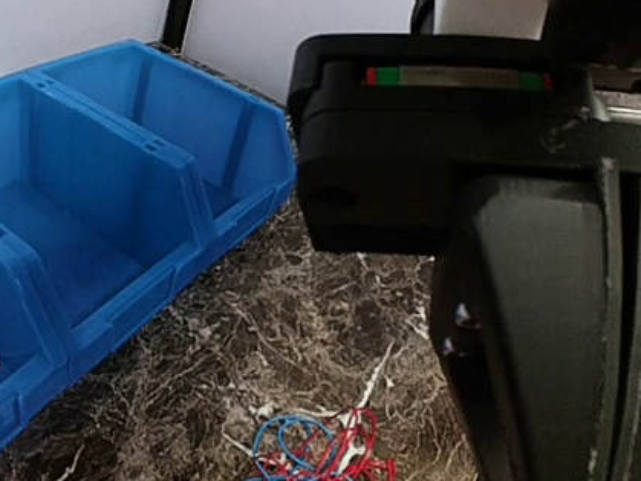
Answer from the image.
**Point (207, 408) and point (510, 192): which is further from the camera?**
Point (207, 408)

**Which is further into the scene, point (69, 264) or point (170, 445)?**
Point (69, 264)

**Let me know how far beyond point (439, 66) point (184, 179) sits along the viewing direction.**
~29.5 centimeters

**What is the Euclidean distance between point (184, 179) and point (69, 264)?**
~13.1 centimeters

